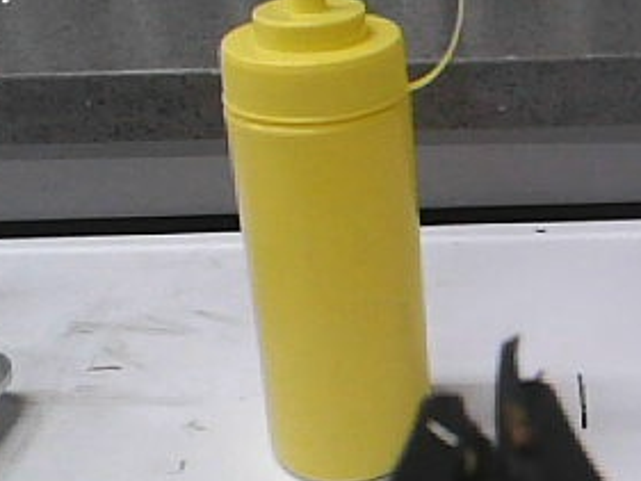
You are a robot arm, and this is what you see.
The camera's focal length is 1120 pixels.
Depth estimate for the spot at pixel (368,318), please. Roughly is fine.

Approximately 39 centimetres.

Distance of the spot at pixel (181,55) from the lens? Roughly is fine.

Approximately 61 centimetres.

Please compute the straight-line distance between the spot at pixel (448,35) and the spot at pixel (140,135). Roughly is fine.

Approximately 17 centimetres.

